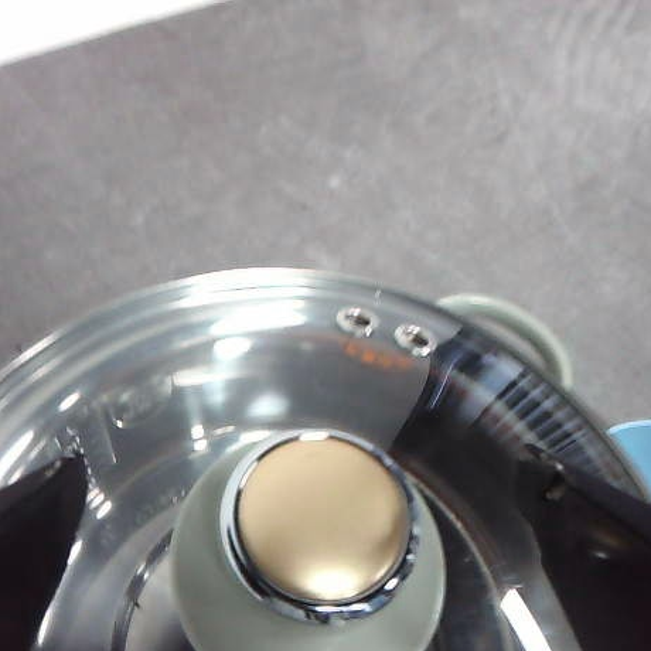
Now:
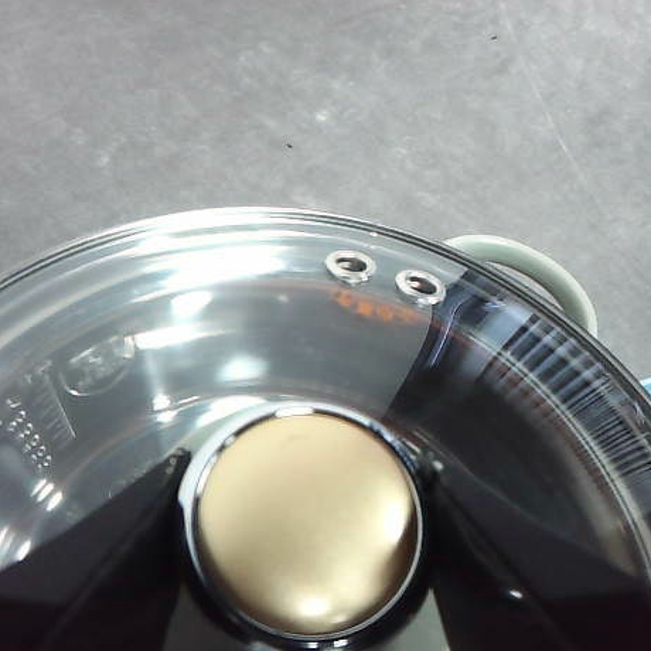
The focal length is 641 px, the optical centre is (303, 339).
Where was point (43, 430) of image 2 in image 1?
[91, 456]
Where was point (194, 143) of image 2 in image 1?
[219, 205]
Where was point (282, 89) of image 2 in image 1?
[299, 157]
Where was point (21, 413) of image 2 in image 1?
[76, 440]
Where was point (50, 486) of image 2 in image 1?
[100, 497]
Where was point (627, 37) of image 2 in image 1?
[616, 112]
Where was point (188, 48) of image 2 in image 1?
[215, 120]
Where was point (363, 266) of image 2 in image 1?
[367, 321]
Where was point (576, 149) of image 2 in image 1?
[567, 213]
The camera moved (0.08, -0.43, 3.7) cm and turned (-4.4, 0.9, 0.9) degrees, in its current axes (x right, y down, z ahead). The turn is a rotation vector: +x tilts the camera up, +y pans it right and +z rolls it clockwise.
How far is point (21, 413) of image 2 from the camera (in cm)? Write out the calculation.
In image 1: (76, 440)
Lens distortion: small
Corrected for the turn = (76, 440) rotated by (4.4, -0.9, -0.9) degrees = (68, 394)
Parallax in x = 68 − 21 = 47 px
Pixels from centre = 68 − 303 = -235 px
Depth = (focal length × move right − pixels from centre × move ahead) ÷ parallax = (641 × 0.08 − (-235) × 3.7) ÷ 47 = (51.28 − (-869.5)) ÷ 47 = 920.78 ÷ 47 = 19.6 cm
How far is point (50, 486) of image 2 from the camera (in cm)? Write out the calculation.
In image 1: (100, 497)
Lens distortion: small
Corrected for the turn = (100, 497) rotated by (4.4, -0.9, -0.9) degrees = (94, 450)
Parallax in x = 94 − 50 = 44 px
Pixels from centre = 94 − 303 = -209 px
Depth = (focal length × move right − pixels from centre × move ahead) ÷ parallax = (641 × 0.08 − (-209) × 3.7) ÷ 44 = (51.28 − (-773.3)) ÷ 44 = 824.58 ÷ 44 = 18.7 cm
